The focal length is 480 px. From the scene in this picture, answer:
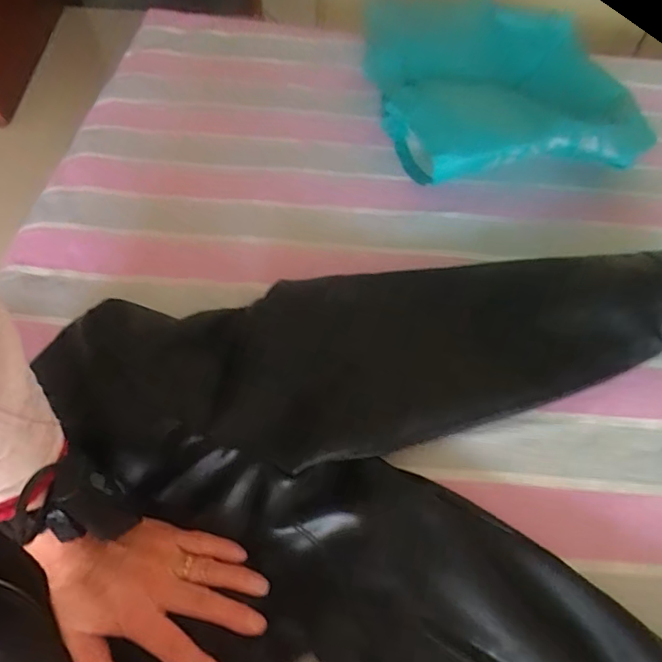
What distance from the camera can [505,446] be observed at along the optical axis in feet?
1.391

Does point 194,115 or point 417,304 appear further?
point 194,115

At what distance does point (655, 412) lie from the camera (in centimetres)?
45.5

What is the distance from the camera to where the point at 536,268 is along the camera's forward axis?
0.502 meters

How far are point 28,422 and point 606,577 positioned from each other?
43.2cm

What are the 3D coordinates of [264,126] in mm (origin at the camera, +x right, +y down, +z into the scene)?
(-102, -308, 748)

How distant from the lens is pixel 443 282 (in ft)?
1.650

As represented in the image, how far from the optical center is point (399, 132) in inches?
26.75

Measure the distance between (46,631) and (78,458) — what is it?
0.427 ft

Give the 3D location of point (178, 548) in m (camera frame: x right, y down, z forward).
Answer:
(-0.117, 0.167, 0.361)

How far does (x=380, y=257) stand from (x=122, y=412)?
316 mm

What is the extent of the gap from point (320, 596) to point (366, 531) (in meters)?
0.058

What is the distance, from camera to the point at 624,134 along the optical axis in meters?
0.575

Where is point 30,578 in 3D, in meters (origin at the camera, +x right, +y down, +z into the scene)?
(-0.218, 0.180, 0.338)

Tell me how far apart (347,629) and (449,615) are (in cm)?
7.3

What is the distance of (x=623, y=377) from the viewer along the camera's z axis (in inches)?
18.28

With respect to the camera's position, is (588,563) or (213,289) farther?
(213,289)

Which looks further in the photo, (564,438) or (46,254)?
(46,254)

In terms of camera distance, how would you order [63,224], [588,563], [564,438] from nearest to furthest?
[588,563] → [564,438] → [63,224]

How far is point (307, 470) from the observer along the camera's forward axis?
1.221 ft

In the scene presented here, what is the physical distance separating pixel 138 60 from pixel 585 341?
0.788 m

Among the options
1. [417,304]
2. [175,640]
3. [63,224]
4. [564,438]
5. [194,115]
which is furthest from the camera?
[194,115]

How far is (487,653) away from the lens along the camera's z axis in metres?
0.326
